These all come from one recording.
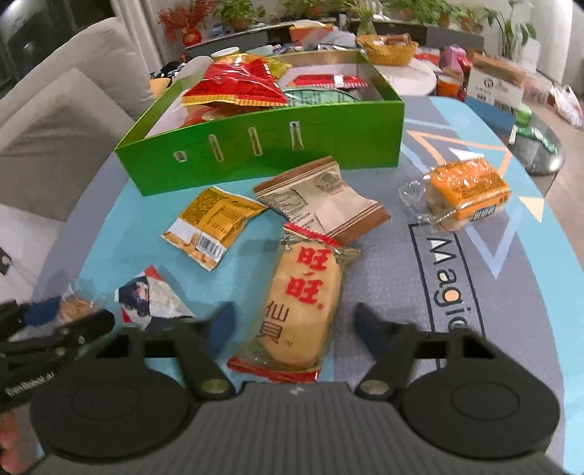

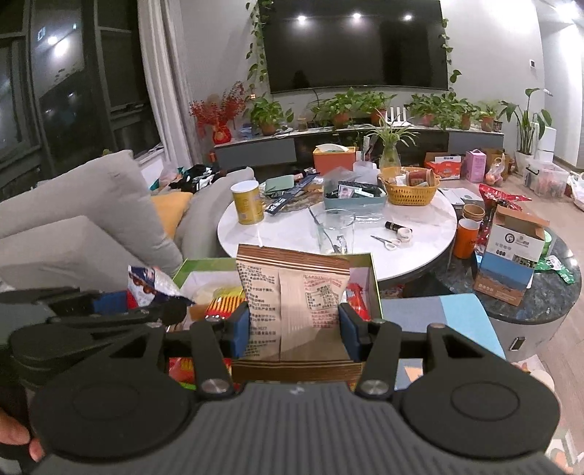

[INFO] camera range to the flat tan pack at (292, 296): 14 cm
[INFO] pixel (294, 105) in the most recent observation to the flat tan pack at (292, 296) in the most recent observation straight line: 232 cm
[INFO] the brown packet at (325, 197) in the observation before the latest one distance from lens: 19 cm
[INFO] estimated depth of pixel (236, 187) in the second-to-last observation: 25 cm
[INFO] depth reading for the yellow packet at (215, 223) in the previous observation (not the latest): 21 cm
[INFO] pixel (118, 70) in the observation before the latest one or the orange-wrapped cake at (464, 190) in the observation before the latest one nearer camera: the orange-wrapped cake at (464, 190) in the observation before the latest one
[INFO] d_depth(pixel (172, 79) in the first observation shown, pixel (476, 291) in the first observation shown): 97 cm
